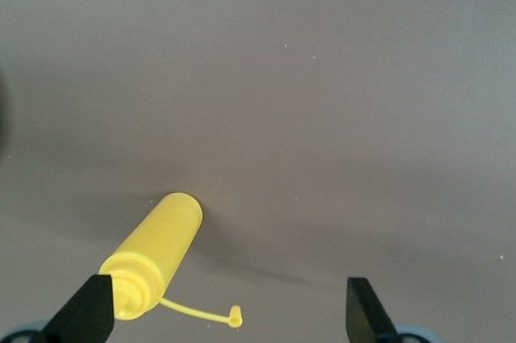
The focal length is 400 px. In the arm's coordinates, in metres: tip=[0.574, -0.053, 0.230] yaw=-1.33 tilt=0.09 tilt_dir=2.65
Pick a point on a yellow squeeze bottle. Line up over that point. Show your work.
Yellow squeeze bottle: at (141, 267)
Spot straight below the gripper: (259, 159)
Offset right in the picture ≈ -0.074 m
Offset up in the picture ≈ -0.044 m
Picture right, in the arm's axes = (cos(yaw), sin(yaw)) = (cos(-1.33), sin(-1.33)) = (0.238, -0.971)
Picture up, in the arm's axes = (-sin(yaw), cos(yaw)) = (0.971, 0.238)
Move = offset right × picture right + offset up × picture up = -0.074 × (0.238, -0.971) + (-0.044) × (0.971, 0.238) = (-0.060, 0.061) m
New position = tip + move = (0.574, -0.053) + (-0.060, 0.061) = (0.514, 0.008) m
Distance to move = √((-0.060)² + 0.061²) = 0.086 m
Lined up before moving (within 0.02 m)? 0.086 ≥ 0.02, so no
